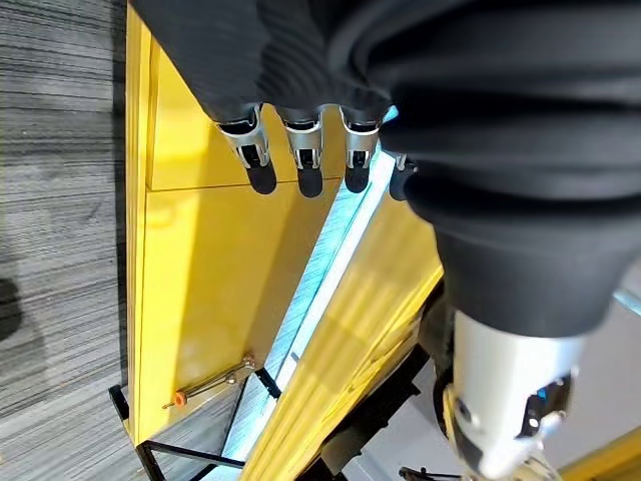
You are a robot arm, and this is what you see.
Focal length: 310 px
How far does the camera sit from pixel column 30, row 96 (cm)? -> 43.9 centimeters
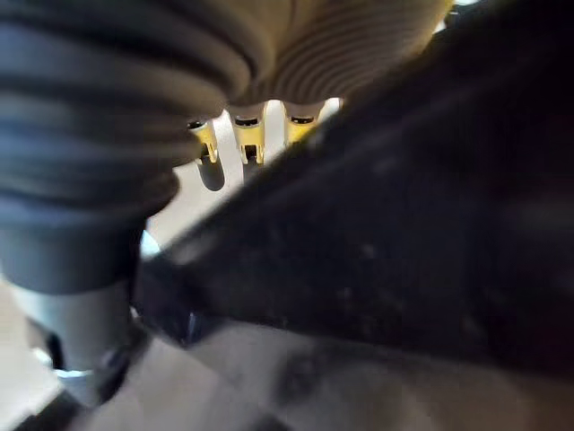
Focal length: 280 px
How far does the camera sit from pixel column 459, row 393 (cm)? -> 10.1 centimeters
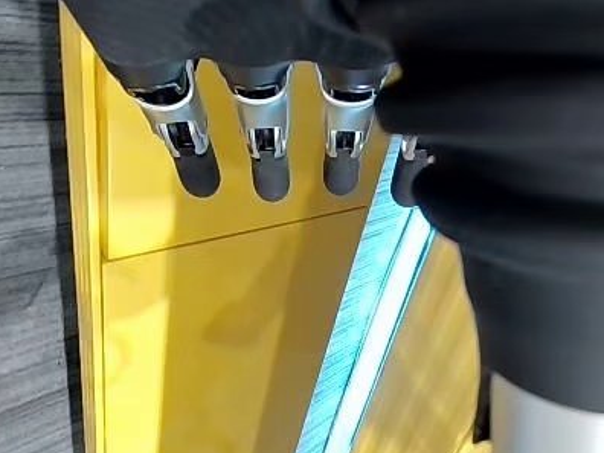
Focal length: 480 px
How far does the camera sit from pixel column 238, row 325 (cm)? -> 67.1 centimeters
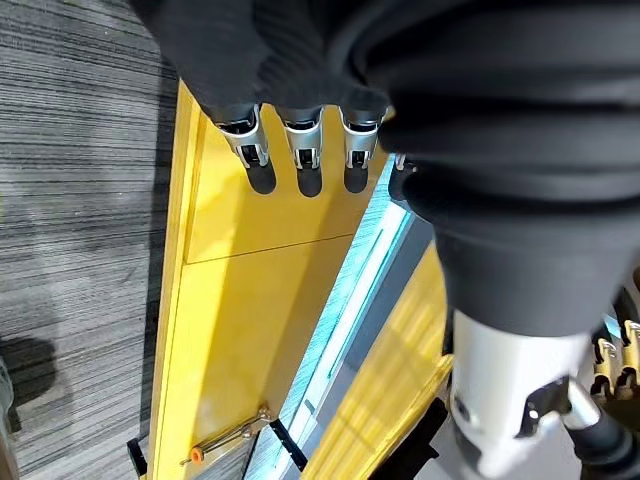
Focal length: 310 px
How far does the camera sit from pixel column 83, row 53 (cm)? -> 42.9 centimeters
